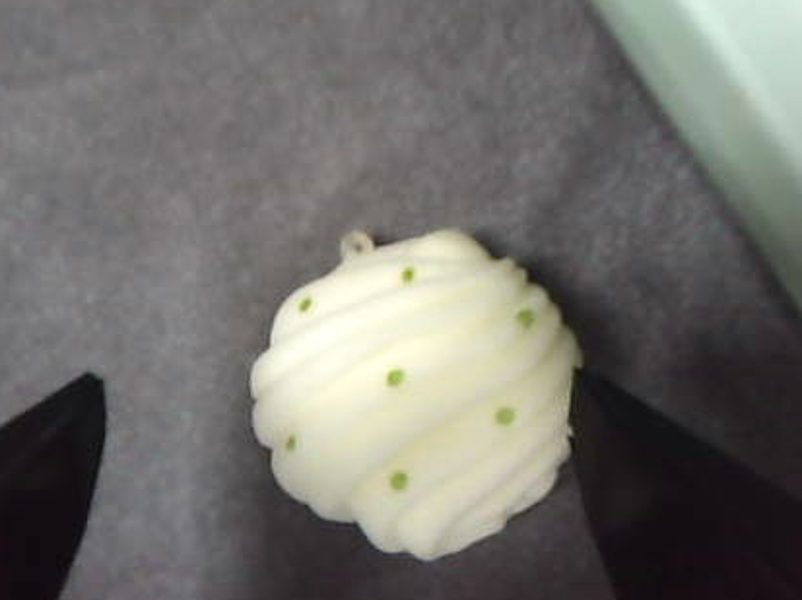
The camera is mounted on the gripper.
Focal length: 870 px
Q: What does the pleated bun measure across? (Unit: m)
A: About 0.054 metres across.
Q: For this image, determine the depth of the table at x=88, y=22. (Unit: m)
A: The camera is 0.181 metres from the table.
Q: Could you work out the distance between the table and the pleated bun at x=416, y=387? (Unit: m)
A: Somewhere around 0.101 metres.
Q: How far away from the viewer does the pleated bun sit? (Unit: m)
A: It's 0.139 metres away.
